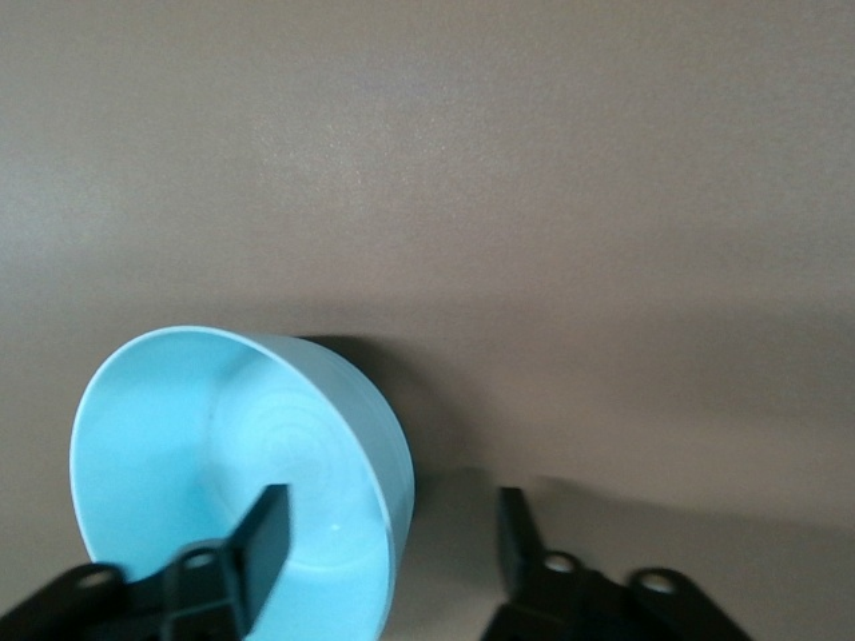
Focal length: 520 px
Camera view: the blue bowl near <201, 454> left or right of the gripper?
Left

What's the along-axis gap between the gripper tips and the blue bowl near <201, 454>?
About 46 millimetres

